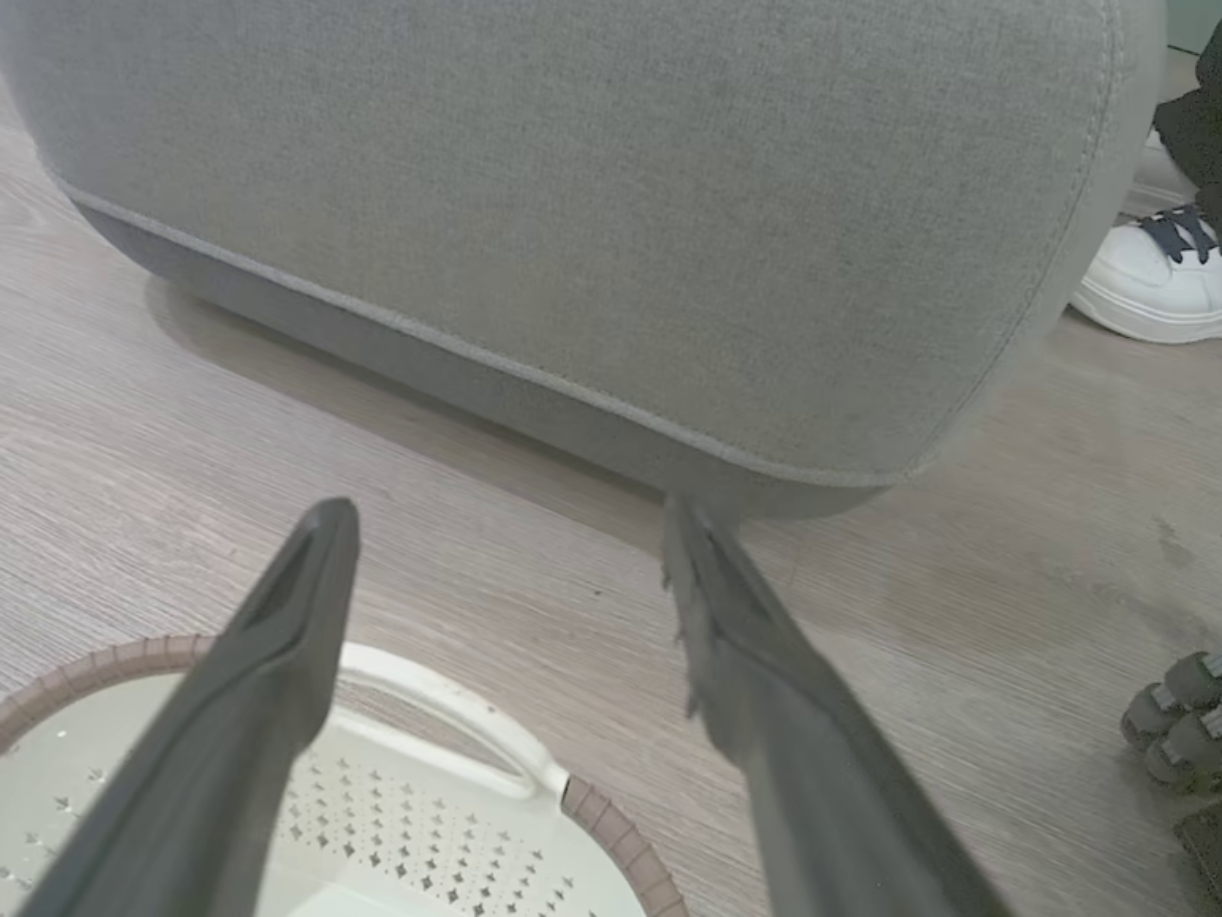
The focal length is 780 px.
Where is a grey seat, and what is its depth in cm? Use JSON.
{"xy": [645, 152], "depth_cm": 29.9}
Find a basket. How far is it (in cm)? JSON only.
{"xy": [470, 898], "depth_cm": 31.5}
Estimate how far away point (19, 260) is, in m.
0.599
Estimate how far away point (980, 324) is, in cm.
31.0
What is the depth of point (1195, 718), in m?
0.340
